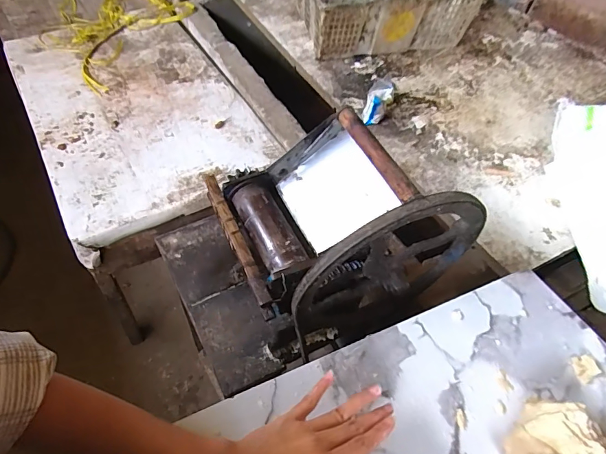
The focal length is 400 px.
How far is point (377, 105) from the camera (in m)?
0.96
